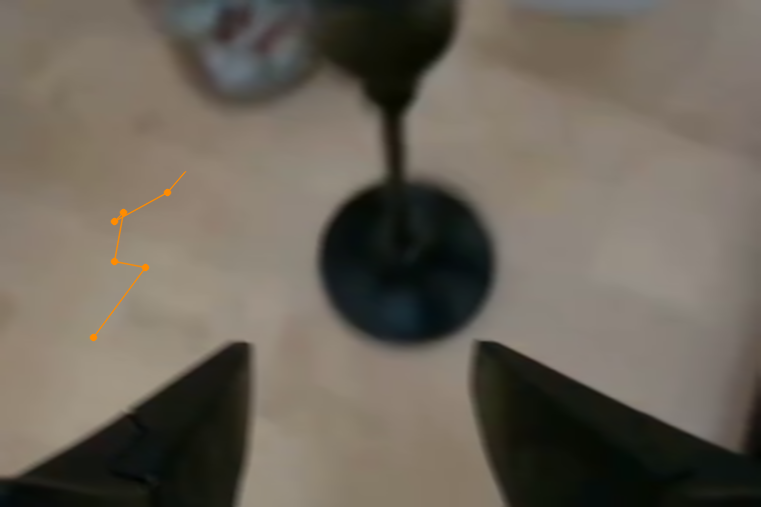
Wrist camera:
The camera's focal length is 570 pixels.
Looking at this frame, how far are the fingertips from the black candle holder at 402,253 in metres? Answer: about 0.118 m
